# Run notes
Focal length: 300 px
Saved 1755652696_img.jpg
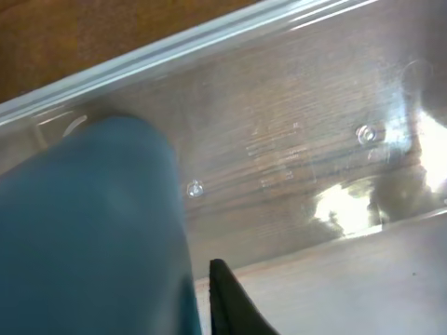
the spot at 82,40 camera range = 17 centimetres.
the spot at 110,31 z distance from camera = 17 centimetres.
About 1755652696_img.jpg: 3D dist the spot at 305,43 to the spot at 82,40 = 13 centimetres.
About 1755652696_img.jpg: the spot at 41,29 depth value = 16 centimetres.
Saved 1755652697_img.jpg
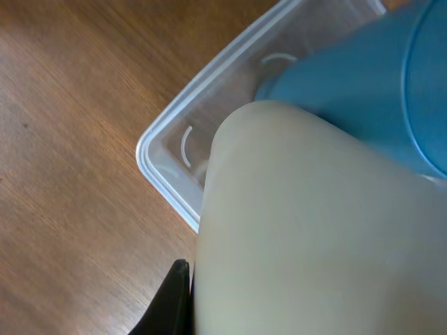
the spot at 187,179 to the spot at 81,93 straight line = 13 centimetres.
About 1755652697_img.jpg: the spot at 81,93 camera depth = 27 centimetres.
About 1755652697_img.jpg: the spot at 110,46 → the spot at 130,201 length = 15 centimetres.
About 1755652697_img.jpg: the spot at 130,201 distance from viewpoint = 29 centimetres.
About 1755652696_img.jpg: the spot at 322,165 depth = 21 centimetres.
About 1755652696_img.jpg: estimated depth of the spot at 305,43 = 18 centimetres.
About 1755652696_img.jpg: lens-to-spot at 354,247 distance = 24 centimetres.
